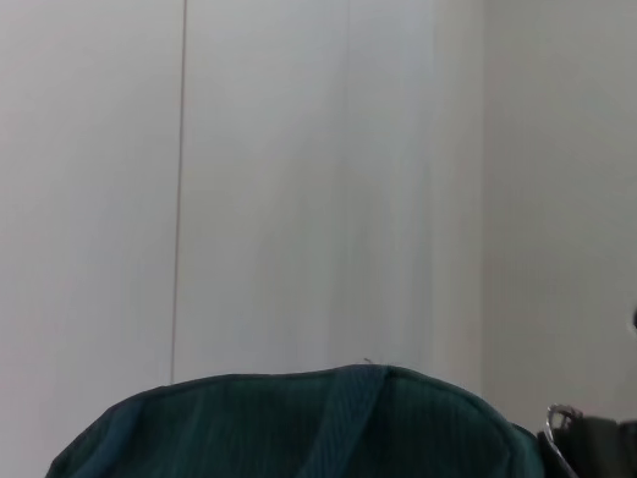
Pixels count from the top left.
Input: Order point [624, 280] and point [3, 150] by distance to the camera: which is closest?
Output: I'd say point [3, 150].
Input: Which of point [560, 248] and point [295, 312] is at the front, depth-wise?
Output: It looks like point [295, 312] is nearer.
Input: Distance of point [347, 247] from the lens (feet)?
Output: Around 3ft.
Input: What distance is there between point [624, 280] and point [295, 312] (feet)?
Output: That's roughly 3ft.
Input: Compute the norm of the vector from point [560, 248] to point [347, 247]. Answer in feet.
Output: It's about 3ft.
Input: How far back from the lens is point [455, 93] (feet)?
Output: Approximately 5ft.
